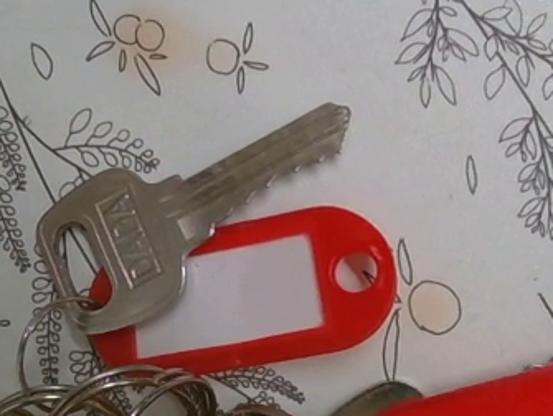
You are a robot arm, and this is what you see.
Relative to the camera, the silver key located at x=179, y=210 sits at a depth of 0.102 m.
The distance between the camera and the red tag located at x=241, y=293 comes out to 0.102 m.
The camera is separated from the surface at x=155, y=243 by 0.102 m.
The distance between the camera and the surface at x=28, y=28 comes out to 0.109 m.
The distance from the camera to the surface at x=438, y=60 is 0.102 m.
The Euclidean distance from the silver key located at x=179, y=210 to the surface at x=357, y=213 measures 0.028 m.
